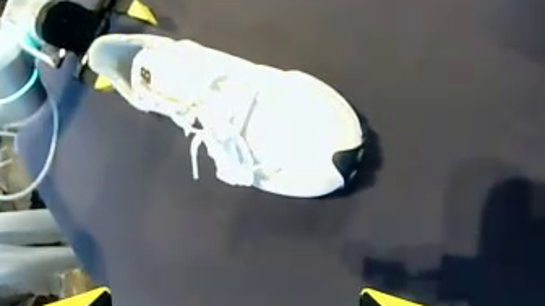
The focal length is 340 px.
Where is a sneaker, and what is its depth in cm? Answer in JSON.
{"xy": [239, 114], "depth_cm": 25.0}
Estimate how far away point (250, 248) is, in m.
0.332
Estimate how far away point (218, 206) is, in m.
0.362
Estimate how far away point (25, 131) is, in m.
0.827
